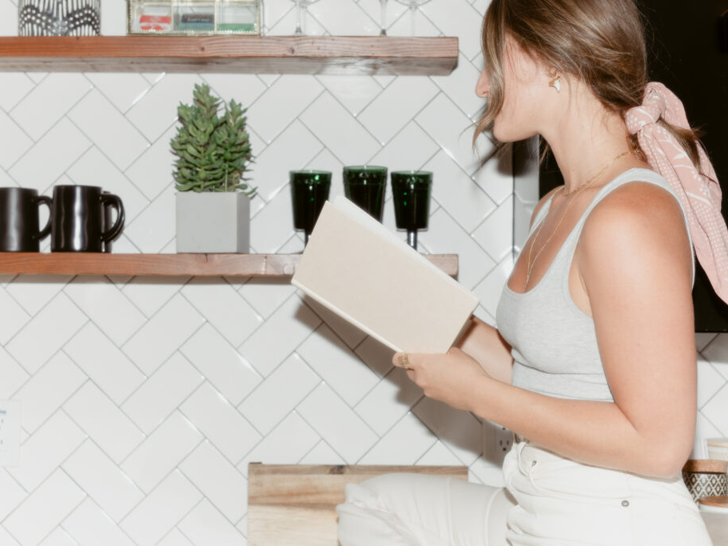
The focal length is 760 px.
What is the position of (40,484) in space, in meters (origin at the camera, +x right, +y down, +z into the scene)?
(-0.66, 0.43, 1.57)

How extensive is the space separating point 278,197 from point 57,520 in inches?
31.5

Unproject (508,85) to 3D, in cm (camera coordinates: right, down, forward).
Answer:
(19, -25, 101)

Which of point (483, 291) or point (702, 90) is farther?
point (483, 291)

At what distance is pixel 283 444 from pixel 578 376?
0.79 m

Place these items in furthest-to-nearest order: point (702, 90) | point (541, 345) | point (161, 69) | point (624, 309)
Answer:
1. point (161, 69)
2. point (702, 90)
3. point (541, 345)
4. point (624, 309)

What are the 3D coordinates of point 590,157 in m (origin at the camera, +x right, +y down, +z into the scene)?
(0.30, -0.15, 1.00)

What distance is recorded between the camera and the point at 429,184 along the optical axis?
1.41 metres

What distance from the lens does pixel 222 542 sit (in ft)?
5.08

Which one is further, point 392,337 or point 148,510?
point 148,510

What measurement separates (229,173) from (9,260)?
43cm

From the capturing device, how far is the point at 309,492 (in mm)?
1467

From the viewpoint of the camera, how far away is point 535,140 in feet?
4.64

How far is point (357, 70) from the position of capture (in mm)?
1510

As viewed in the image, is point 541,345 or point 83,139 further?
point 83,139

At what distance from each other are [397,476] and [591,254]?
576 millimetres

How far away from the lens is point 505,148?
1.57 meters

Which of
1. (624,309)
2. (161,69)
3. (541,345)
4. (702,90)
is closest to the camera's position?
(624,309)

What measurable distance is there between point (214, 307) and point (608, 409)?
3.06ft

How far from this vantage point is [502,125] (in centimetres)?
103

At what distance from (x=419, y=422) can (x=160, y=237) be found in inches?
25.8

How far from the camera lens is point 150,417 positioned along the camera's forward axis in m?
1.56

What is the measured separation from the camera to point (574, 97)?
973mm
